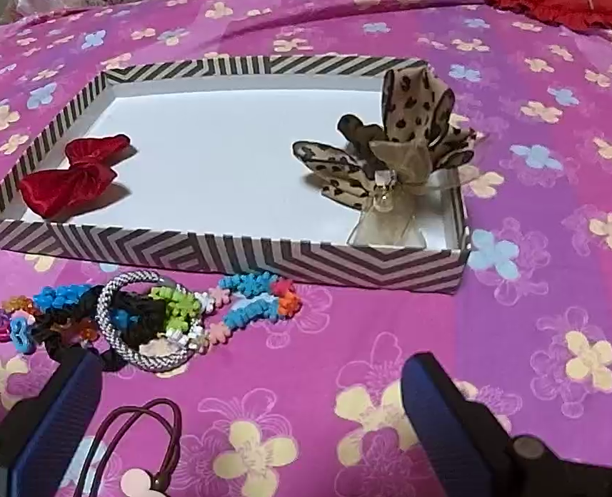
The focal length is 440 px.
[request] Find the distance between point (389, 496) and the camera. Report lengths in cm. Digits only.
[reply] 16.8
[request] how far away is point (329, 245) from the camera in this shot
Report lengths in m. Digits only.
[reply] 0.218
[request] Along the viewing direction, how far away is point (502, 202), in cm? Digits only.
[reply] 28.4
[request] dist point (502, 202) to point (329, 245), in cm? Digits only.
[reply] 14.6
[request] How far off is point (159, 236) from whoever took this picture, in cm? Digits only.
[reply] 23.2
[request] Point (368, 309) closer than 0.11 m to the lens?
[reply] no
